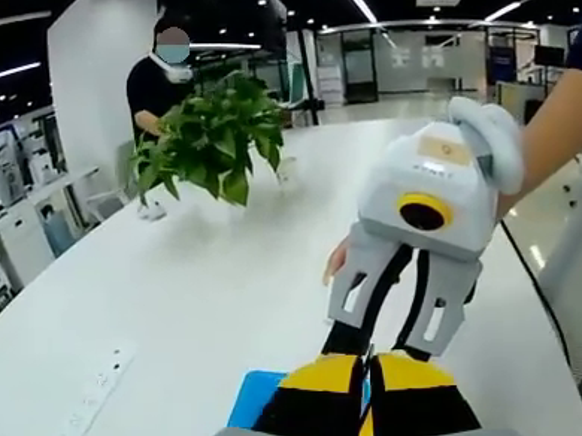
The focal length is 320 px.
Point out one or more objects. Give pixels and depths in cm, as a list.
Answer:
- standing person (166, 79): 130.6 cm
- potted plant (217, 139): 58.4 cm

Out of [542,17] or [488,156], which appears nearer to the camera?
[488,156]

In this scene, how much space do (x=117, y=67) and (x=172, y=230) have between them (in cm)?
266.2

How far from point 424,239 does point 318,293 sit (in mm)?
315

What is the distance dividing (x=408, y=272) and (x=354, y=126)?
135.6 cm

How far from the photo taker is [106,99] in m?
2.444

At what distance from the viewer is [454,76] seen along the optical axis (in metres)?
4.568

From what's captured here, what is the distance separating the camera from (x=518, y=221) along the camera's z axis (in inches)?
68.74

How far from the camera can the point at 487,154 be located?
135 millimetres

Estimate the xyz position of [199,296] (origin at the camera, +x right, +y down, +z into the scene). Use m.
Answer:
(-0.159, 0.130, 0.506)

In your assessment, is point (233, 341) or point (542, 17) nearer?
point (233, 341)

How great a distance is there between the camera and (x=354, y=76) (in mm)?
5186

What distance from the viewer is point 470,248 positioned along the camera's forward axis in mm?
146

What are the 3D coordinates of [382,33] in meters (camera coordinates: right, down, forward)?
(1.470, -3.289, 4.701)

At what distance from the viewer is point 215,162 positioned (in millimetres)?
627

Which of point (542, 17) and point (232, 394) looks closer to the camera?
point (232, 394)

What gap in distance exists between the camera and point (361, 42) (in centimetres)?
487.1

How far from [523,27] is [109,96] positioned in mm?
6520
